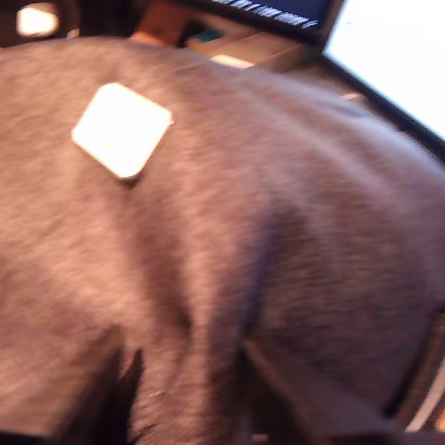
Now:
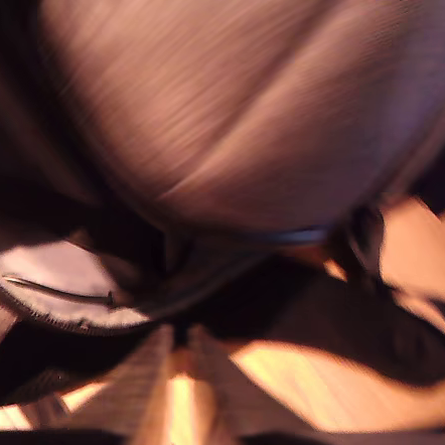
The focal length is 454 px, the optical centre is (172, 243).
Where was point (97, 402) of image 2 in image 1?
on the gripper
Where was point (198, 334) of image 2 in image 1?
on the gripper
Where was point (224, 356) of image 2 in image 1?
on the gripper
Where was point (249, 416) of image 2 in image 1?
on the gripper
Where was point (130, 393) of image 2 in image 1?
on the gripper
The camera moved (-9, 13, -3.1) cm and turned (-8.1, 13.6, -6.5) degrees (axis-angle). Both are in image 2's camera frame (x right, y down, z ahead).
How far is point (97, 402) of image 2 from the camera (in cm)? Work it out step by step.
In image 1: it moves with the camera, so can't triangulate
Depth ≈ 8.8 cm
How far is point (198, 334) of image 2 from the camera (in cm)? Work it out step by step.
In image 1: it moves with the camera, so can't triangulate
Depth ≈ 12.3 cm
